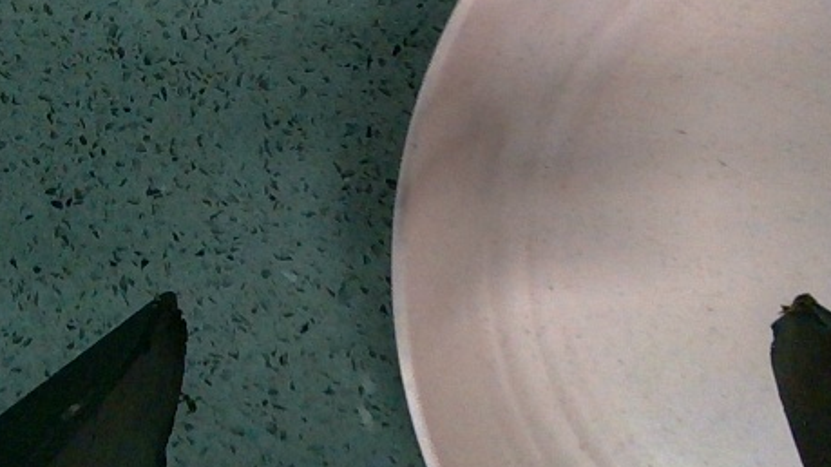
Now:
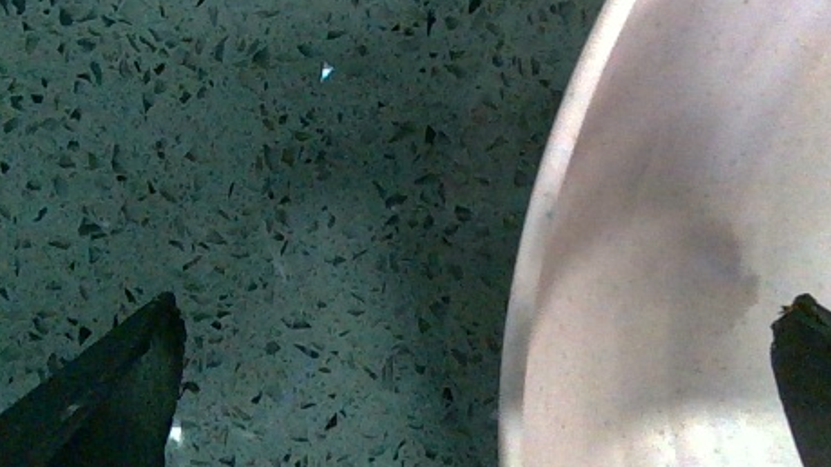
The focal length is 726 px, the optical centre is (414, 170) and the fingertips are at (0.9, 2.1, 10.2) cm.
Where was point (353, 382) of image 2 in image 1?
[319, 299]
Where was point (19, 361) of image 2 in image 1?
[101, 280]
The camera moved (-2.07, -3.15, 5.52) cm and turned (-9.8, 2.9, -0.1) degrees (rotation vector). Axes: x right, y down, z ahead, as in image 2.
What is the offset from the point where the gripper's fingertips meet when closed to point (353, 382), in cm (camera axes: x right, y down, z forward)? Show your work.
In image 1: (319, 299)
Lens distortion: small
Corrected for the turn = (319, 299) rotated by (9.8, -2.9, 0.1) degrees = (283, 174)
Parallax in y = 174 − 382 = -208 px
Pixels from centre = 174 − 170 = 4 px
Depth = (focal length × move down − pixels from centre × move ahead) / parallax = (726 × (-3.15) − 4 × 5.52) / (-208) = (-2286.9 − 22.08) / (-208) = -2308.98 / (-208) = 11.1 cm
Right of the camera = (x − centre x) × depth / focal length = (353 − 414) × 11.1 / 726 = -0.9 cm
Down from the camera = (y − centre y) × depth / focal length = (382 − 170) × 11.1 / 726 = 3.2 cm
Offset = (right, down, depth) − fingertips = (-0.9, 3.2, 11.1) − (0.9, 2.1, 10.2) = (-1.8, 1.1, 0.9) cm
Would the fingertips close on that exact spot? maybe
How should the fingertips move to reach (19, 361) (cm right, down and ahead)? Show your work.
In image 1: (101, 280)
Lens distortion: small
Corrected for the turn = (101, 280) rotated by (9.8, -2.9, 0.1) degrees = (60, 155)
Parallax in y = 155 − 361 = -206 px
Pixels from centre = 155 − 170 = -15 px
Depth = (focal length × move down − pixels from centre × move ahead) / parallax = (726 × (-3.15) − (-15) × 5.52) / (-206) = (-2286.9 − (-82.8)) / (-206) = -2204.1 / (-206) = 10.7 cm
Right of the camera = (x − centre x) × depth / focal length = (19 − 414) × 10.7 / 726 = -5.8 cm
Down from the camera = (y − centre y) × depth / focal length = (361 − 170) × 10.7 / 726 = 2.8 cm
Offset = (right, down, depth) − fingertips = (-5.8, 2.8, 10.7) − (0.9, 2.1, 10.2) = (-6.7, 0.7, 0.5) cm
Would the fingertips close on that exact spot? no
